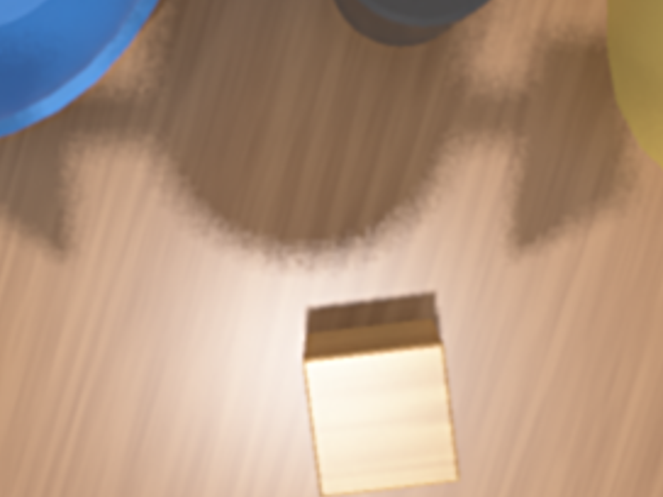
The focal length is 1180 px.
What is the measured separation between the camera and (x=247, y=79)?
260mm

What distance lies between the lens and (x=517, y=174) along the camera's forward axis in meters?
0.262

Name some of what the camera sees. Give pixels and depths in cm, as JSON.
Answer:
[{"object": "block", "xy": [379, 408], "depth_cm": 23.9}]

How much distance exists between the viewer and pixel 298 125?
26.1 cm

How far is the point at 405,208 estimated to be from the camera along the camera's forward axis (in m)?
0.263

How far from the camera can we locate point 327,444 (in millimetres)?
240
